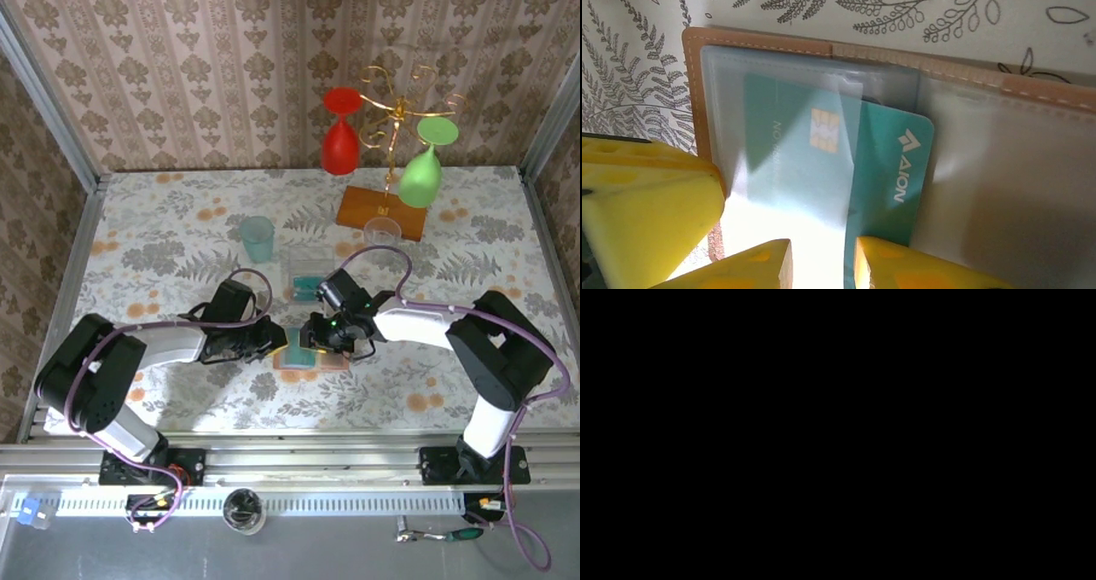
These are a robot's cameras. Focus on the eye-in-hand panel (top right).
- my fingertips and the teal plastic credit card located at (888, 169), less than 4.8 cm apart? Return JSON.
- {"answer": true}
